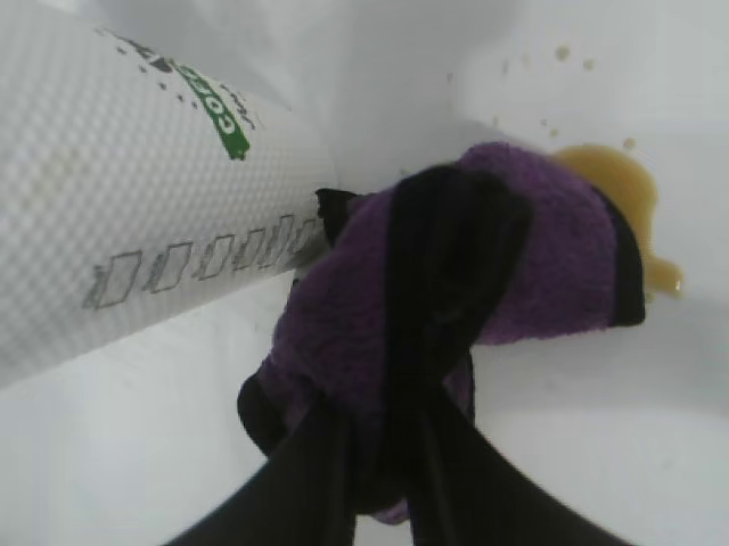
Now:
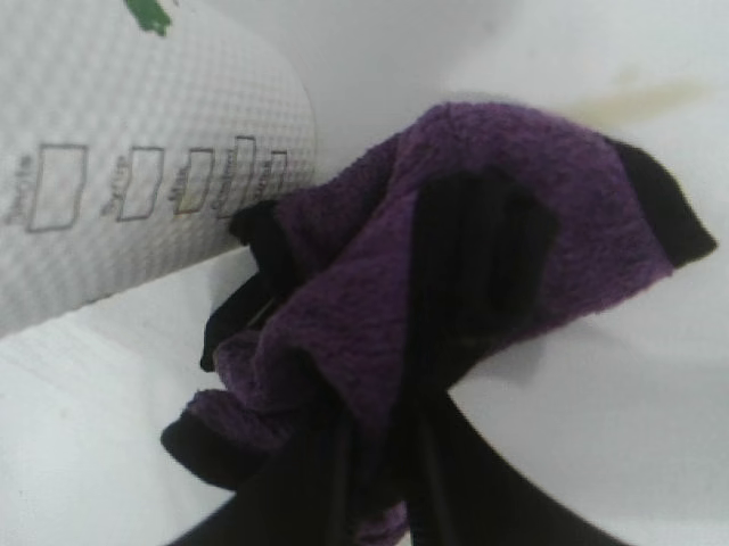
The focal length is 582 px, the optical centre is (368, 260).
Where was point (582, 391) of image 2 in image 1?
[512, 367]
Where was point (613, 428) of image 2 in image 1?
[534, 394]
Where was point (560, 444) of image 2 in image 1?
[497, 406]
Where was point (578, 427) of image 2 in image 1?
[509, 393]
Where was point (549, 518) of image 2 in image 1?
on the gripper
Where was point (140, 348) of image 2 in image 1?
[190, 332]
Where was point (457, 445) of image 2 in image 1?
on the gripper
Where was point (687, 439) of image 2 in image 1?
[585, 402]
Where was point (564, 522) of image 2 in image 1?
on the gripper
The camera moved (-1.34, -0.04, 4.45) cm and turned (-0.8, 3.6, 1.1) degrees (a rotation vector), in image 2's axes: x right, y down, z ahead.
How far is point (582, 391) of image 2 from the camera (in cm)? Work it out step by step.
Match in image 1: (512, 367)
Lens distortion: small
Corrected for the turn = (512, 367) rotated by (0.8, -3.6, -1.1) degrees = (475, 355)
Parallax in x = 475 - 582 = -107 px
Pixels from centre = 475 - 368 = 107 px
Depth = (focal length × move right - pixels from centre × move ahead) / parallax = (582 × (-1.34) - 107 × 4.45) / (-107) = (-779.88 - 476.15) / (-107) = -1256.03 / (-107) = 11.7 cm
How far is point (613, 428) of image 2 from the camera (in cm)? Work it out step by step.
Match in image 1: (534, 394)
Lens distortion: small
Corrected for the turn = (534, 394) rotated by (0.8, -3.6, -1.1) degrees = (497, 381)
Parallax in x = 497 - 613 = -116 px
Pixels from centre = 497 - 368 = 129 px
Depth = (focal length × move right - pixels from centre × move ahead) / parallax = (582 × (-1.34) - 129 × 4.45) / (-116) = (-779.88 - 574.05) / (-116) = -1353.93 / (-116) = 11.7 cm
